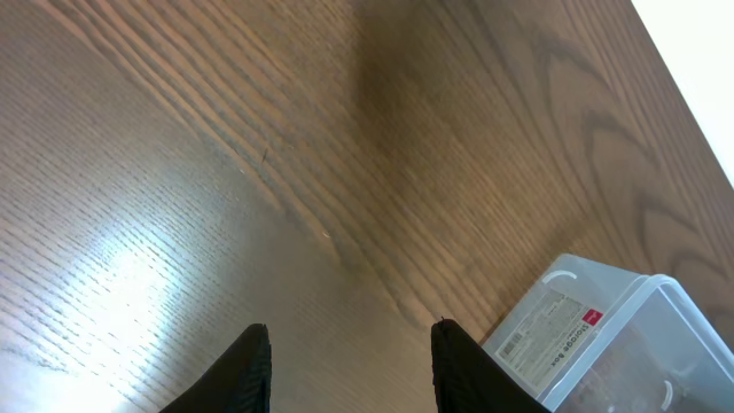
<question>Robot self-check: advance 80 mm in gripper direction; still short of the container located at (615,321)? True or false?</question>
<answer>true</answer>
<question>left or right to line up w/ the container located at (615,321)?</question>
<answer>right</answer>
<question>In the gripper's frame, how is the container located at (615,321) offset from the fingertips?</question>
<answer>177 mm to the right, 118 mm down and 131 mm forward</answer>
